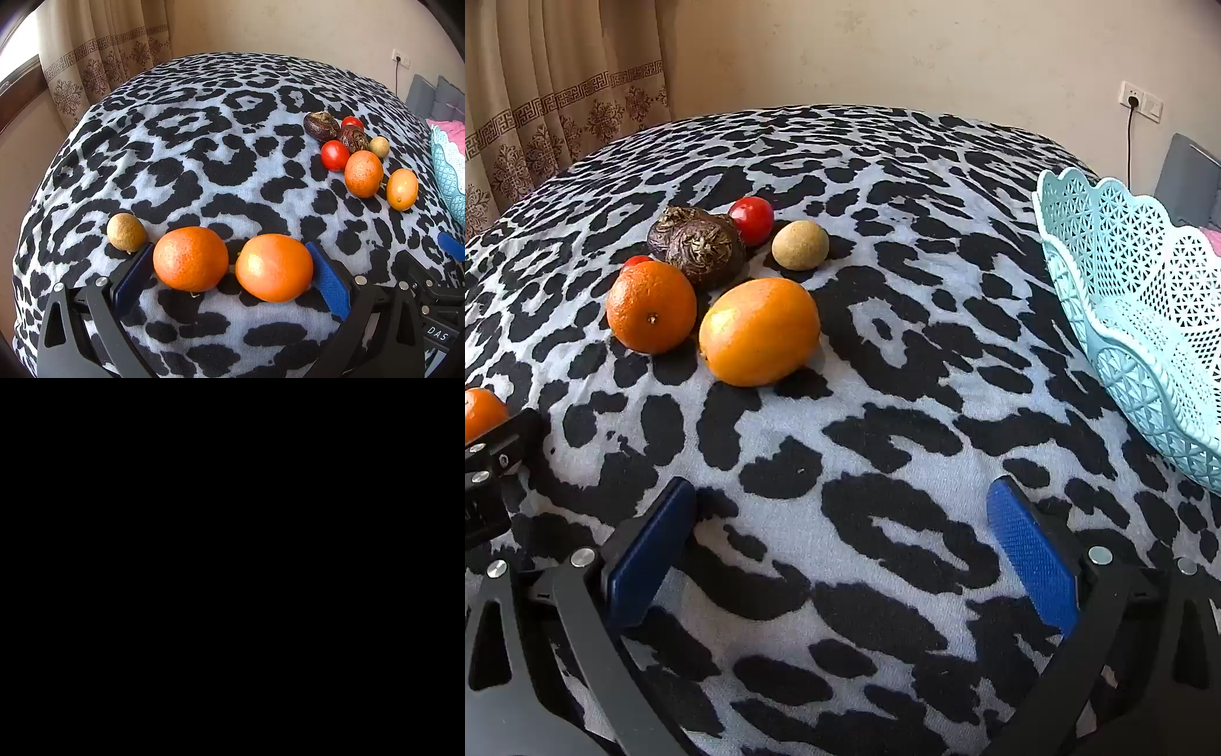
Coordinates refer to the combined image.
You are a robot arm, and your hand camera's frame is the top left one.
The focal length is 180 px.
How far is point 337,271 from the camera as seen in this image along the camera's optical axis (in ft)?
0.227

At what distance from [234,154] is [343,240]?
115 millimetres

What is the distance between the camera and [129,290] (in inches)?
2.63

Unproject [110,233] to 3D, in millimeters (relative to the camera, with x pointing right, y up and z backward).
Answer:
(-78, -27, -96)

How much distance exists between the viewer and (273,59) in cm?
33.6

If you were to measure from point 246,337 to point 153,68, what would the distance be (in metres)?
0.492

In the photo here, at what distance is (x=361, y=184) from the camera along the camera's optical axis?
0.366 feet

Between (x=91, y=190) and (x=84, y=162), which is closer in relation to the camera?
(x=91, y=190)

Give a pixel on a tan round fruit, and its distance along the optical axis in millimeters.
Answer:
(125, 231), 97 millimeters

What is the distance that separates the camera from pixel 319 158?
0.154 m

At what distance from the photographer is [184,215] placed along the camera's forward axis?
4.85 inches

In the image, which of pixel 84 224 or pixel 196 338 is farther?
pixel 84 224

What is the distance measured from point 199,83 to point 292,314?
1.003ft

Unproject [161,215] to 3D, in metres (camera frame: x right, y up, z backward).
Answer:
(-0.050, -0.017, -0.124)

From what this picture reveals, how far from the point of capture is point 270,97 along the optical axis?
0.697 ft

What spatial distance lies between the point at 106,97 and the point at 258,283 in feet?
1.224

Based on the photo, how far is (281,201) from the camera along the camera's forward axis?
12.8 cm

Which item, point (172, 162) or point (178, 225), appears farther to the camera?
point (172, 162)
